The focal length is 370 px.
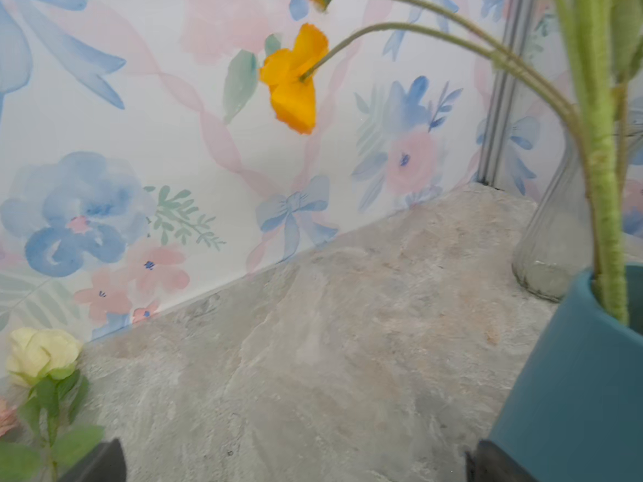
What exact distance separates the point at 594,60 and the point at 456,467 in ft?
1.014

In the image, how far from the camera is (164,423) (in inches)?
14.08

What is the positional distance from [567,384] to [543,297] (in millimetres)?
385

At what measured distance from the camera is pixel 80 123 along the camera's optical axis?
38.8cm

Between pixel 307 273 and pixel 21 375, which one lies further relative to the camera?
pixel 307 273

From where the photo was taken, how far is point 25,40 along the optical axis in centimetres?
33.8

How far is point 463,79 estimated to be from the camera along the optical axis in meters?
0.743

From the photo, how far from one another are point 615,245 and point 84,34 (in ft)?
1.518

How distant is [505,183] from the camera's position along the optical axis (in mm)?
877

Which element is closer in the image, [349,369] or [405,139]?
[349,369]

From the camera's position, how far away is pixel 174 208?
19.04 inches

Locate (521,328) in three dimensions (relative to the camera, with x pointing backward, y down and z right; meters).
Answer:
(-0.466, 0.100, 0.242)

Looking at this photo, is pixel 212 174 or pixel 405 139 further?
pixel 405 139

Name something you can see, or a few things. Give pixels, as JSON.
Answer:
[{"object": "empty-looking glass vase", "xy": [563, 231]}]

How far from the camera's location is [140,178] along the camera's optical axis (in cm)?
44.6

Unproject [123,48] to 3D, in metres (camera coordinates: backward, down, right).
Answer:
(-0.390, -0.196, -0.218)

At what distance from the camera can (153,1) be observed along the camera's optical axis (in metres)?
0.393

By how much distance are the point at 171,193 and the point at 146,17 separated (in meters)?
0.190
